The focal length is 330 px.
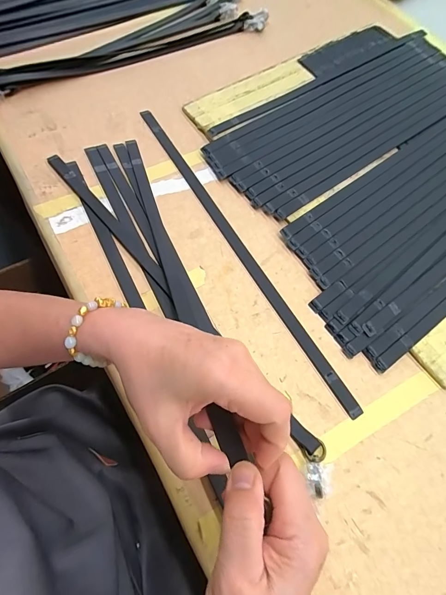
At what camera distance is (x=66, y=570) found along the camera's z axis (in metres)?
0.25

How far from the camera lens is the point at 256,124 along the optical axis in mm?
496

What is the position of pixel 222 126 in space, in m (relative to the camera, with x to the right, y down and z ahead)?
(0.000, -0.258, 0.491)

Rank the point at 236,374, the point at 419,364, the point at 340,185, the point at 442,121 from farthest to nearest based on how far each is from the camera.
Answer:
the point at 442,121
the point at 340,185
the point at 419,364
the point at 236,374

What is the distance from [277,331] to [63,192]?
0.33 meters

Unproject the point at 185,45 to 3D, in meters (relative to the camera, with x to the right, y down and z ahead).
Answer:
(-0.068, -0.452, 0.585)

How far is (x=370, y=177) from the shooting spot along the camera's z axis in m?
0.47

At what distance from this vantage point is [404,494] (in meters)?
0.31

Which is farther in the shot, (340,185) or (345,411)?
(340,185)

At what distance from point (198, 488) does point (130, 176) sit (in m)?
0.39

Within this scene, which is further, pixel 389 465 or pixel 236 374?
pixel 389 465

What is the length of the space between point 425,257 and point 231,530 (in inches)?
15.18

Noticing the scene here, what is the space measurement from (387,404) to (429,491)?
84mm

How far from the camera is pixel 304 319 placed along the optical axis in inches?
15.11

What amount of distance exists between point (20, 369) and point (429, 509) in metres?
0.78

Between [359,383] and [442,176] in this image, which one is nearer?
[359,383]

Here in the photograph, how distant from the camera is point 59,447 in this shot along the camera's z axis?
1.182 ft

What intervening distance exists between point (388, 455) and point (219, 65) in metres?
0.62

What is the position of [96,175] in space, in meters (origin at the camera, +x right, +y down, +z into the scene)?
(-0.172, -0.167, 0.444)

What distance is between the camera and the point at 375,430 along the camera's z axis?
0.34 meters

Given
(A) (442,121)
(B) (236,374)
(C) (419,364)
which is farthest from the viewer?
(A) (442,121)

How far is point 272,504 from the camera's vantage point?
19.9 cm

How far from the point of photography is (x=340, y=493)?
309mm
